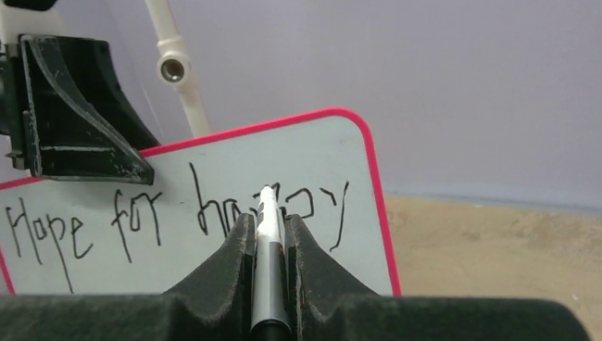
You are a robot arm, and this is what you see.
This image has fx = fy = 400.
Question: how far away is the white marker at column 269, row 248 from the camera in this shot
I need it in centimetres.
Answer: 13.0 centimetres

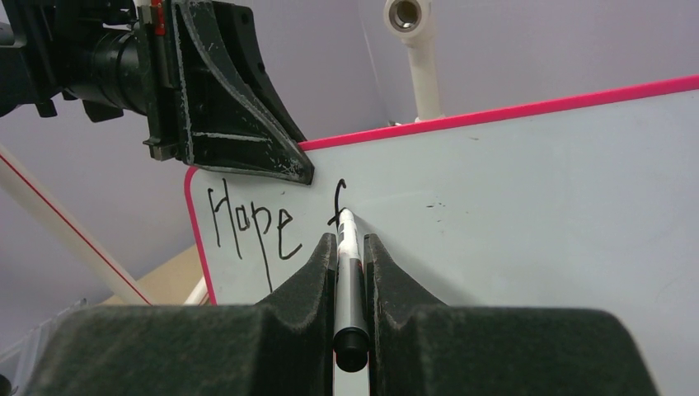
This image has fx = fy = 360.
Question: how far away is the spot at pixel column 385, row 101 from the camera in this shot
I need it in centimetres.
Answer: 85.8 centimetres

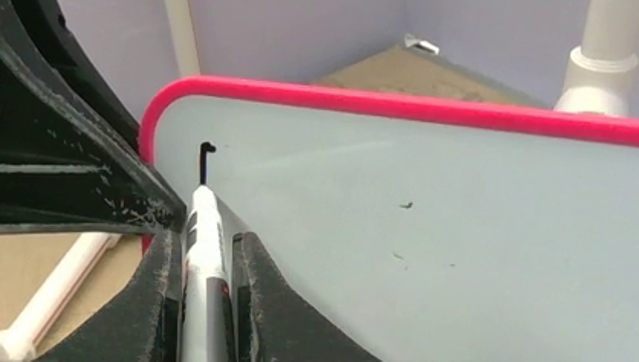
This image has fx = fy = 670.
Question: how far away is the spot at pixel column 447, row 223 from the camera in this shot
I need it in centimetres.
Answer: 19.9 centimetres

